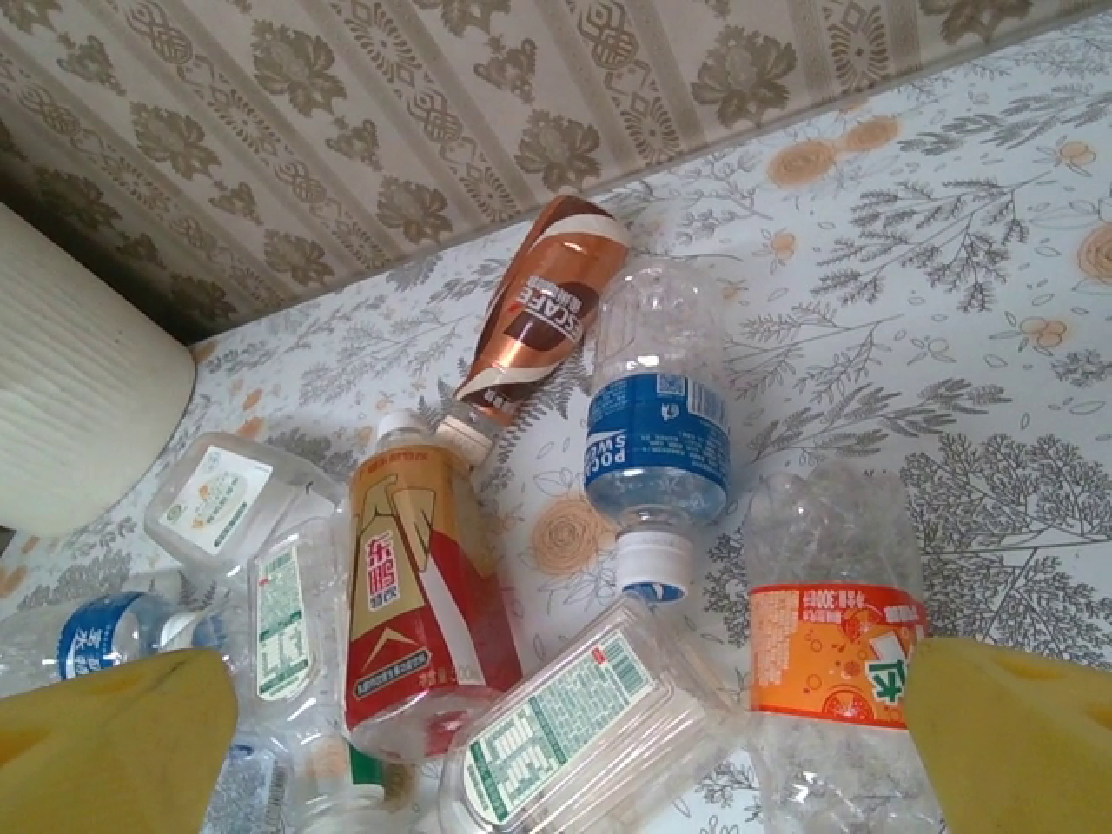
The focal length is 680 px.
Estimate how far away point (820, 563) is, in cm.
22.3
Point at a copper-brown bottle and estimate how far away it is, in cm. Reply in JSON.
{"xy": [548, 304], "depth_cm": 38.0}
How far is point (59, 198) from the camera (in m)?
0.61
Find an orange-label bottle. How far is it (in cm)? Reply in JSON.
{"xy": [836, 650], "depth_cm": 20.8}
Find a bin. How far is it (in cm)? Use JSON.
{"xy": [72, 400], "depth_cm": 50.8}
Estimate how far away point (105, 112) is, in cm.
52.5
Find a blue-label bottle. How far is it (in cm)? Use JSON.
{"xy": [657, 426], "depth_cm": 27.9}
